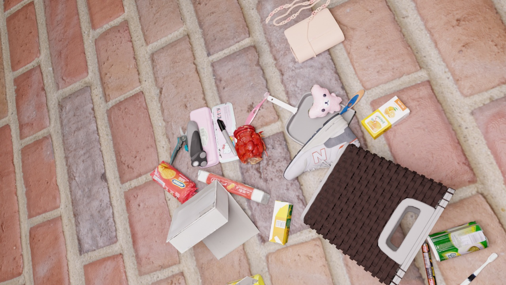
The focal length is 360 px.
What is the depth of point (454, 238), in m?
0.857
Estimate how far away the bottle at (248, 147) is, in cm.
111.8
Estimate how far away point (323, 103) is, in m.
1.029
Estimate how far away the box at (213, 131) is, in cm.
119.2
